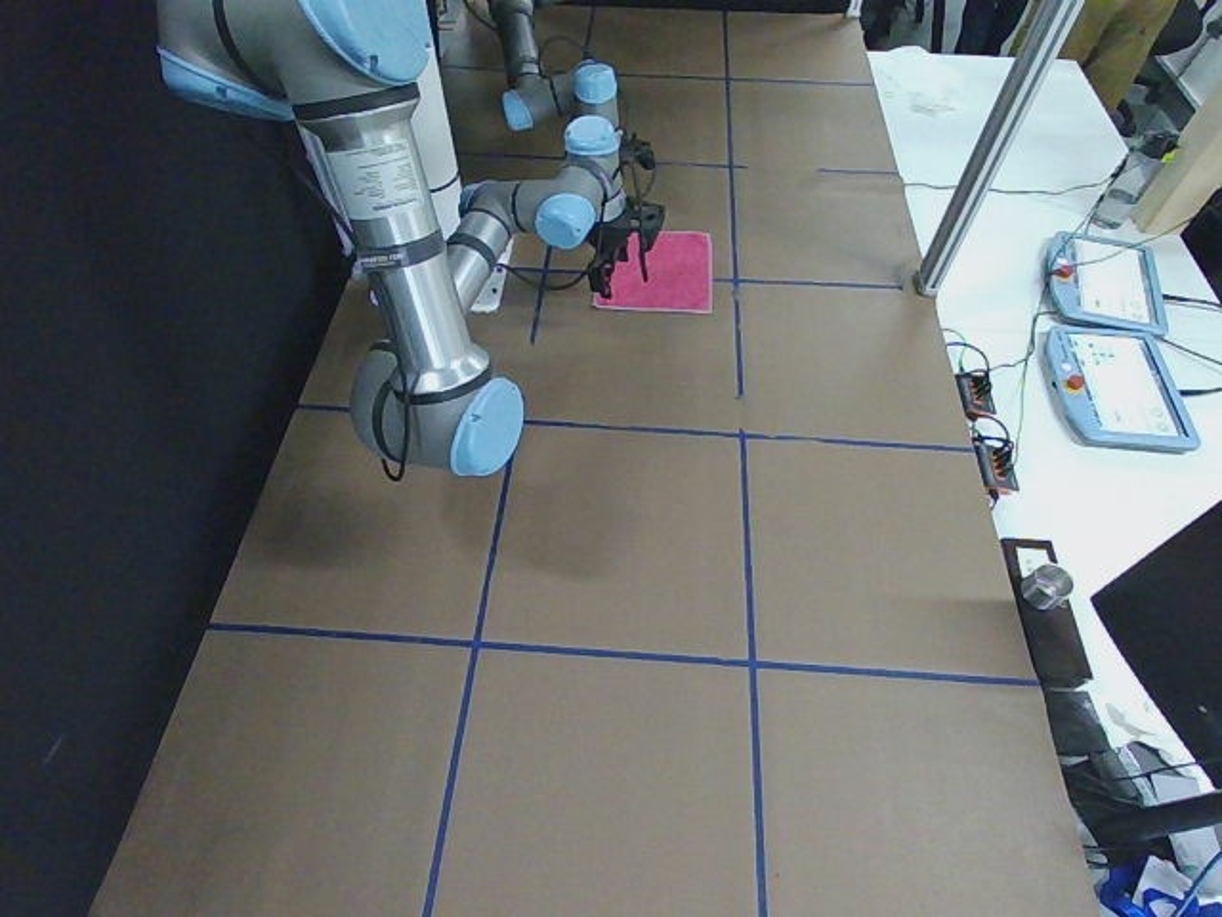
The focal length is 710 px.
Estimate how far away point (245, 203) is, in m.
1.20
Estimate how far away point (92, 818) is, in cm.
97.3
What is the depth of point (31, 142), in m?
0.74
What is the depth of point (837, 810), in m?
0.90
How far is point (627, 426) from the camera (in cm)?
124.5
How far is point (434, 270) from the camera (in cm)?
72.0
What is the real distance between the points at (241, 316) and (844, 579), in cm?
110.4
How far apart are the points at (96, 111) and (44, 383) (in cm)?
32.7
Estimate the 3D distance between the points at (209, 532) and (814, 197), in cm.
142.5
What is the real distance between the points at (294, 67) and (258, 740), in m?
0.82
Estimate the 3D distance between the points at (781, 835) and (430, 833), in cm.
44.0
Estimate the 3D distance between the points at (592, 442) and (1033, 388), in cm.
92.4
